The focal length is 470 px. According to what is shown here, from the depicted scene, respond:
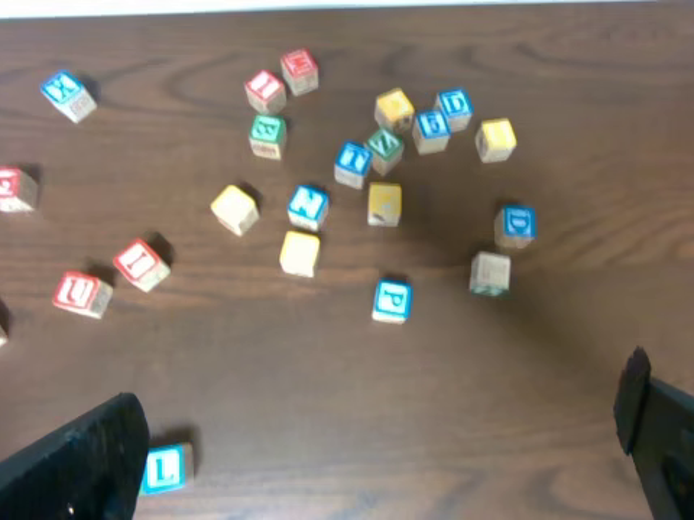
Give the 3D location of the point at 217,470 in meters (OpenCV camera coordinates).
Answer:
(-0.109, 0.178, 0.402)

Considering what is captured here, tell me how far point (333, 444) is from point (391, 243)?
0.640 ft

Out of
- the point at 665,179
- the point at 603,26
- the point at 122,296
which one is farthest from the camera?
the point at 603,26

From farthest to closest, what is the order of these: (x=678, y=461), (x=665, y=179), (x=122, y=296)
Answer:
(x=665, y=179), (x=122, y=296), (x=678, y=461)

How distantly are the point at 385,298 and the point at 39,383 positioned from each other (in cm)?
31.0

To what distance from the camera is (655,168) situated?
1.661 ft

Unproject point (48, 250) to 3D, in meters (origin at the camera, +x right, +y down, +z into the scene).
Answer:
(-0.282, -0.009, 0.459)

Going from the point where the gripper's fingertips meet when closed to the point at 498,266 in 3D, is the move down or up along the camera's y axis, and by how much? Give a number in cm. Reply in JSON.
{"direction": "up", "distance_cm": 2.8}

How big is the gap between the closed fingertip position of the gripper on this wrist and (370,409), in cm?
34.0

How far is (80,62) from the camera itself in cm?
52.6

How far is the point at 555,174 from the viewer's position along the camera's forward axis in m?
0.50

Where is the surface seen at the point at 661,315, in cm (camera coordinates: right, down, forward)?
(31.8, 5.6, 45.3)

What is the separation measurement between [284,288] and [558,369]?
0.27 metres

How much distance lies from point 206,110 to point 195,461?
349mm

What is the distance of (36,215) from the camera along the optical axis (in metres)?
0.47

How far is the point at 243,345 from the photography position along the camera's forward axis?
0.43 m

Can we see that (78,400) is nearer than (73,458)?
No

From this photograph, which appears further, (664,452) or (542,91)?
(542,91)

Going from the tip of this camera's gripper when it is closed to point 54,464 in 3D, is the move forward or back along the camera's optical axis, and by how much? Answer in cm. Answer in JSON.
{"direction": "back", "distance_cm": 2.3}

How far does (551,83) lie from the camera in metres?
0.54

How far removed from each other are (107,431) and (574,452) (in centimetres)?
43.6

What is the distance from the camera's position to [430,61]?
0.54m

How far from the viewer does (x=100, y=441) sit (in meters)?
0.08

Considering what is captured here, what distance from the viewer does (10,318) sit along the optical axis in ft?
1.44

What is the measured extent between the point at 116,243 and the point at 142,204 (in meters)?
0.04

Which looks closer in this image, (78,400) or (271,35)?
(78,400)

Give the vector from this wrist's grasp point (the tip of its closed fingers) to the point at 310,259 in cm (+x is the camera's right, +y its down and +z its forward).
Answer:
(-3.8, -3.5, 33.4)
